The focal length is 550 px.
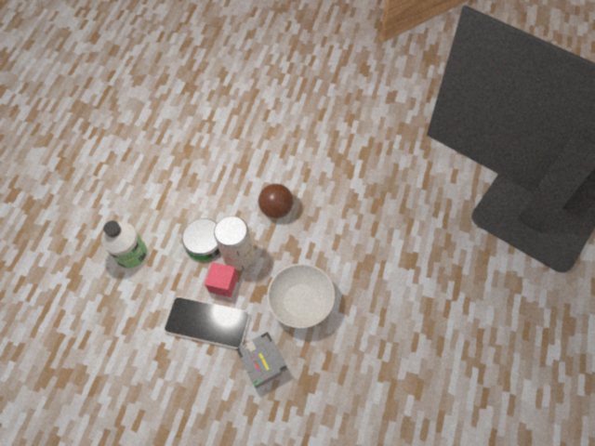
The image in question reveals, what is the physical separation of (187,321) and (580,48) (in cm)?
114.3

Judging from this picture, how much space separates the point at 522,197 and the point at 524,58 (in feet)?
1.26

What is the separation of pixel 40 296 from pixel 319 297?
566mm

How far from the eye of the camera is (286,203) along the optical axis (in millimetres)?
1122

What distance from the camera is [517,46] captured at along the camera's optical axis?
850mm

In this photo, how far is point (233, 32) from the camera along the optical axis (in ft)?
4.69

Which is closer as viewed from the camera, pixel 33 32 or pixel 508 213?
pixel 508 213

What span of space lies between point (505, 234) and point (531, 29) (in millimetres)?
604

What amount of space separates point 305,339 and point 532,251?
0.49m

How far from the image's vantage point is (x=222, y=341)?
1.05 m

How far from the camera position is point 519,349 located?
1026 millimetres

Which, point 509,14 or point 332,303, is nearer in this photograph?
point 332,303

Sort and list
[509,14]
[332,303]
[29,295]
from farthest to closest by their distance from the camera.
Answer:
1. [509,14]
2. [29,295]
3. [332,303]

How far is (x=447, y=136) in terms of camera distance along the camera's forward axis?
111.5 cm

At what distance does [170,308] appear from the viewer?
108.5cm

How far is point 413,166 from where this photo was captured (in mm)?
1218

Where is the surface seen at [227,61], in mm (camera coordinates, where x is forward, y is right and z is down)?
(1383, -177, -407)

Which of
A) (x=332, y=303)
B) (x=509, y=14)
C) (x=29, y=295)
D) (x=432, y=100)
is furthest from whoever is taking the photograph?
(x=509, y=14)

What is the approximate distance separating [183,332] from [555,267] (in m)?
0.74

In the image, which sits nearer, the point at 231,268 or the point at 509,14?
the point at 231,268

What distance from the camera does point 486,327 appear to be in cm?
104.8

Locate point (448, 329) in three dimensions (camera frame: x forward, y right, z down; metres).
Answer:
(1.049, 0.289, 0.204)

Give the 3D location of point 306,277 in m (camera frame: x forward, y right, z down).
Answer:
(1.095, 0.018, 0.109)
